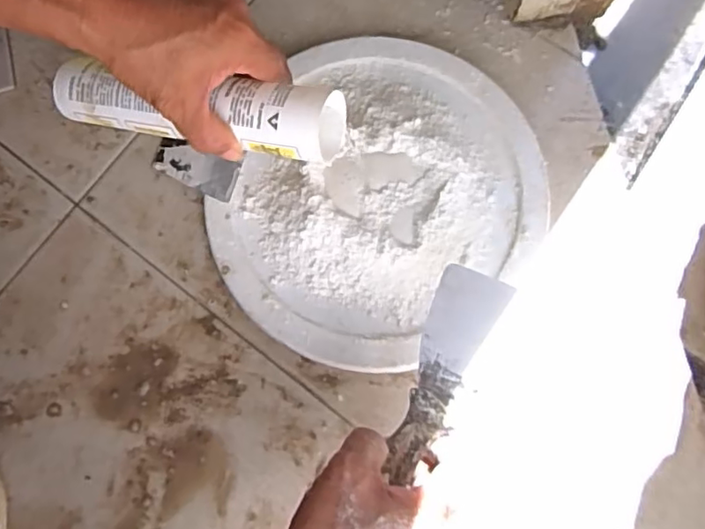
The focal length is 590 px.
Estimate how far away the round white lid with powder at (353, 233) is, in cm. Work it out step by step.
Endpoints: (467, 61), (294, 352)
True span ~ 29.5 cm
Apparent span = sqrt((467 - 294)**2 + (352 - 61)**2) = 339 px
Distance = focal length * true span / apparent span = 590 * 29.5 / 339 = 51.3 cm
